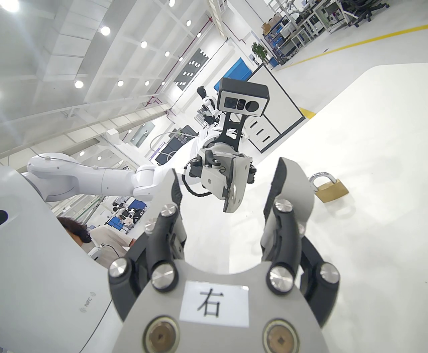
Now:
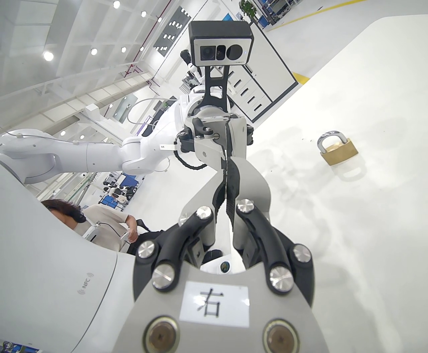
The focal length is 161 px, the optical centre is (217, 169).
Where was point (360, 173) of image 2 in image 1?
[350, 212]
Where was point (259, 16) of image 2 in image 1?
[269, 57]
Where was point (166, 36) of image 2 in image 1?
[185, 73]
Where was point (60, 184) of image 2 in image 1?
[71, 202]
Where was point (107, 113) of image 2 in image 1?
[126, 138]
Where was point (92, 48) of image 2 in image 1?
[118, 80]
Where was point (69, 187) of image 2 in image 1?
[79, 205]
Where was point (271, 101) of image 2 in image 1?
[279, 134]
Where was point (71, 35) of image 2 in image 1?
[101, 69]
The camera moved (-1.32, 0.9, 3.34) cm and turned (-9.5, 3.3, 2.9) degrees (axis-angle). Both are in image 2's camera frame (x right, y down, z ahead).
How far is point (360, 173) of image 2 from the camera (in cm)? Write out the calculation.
In image 1: (350, 212)
Lens distortion: too large to triangulate
Depth by eye ≈ 21.6 cm
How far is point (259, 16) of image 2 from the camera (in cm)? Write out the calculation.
In image 1: (269, 57)
Lens distortion: too large to triangulate
Depth by eye ≈ 424.9 cm
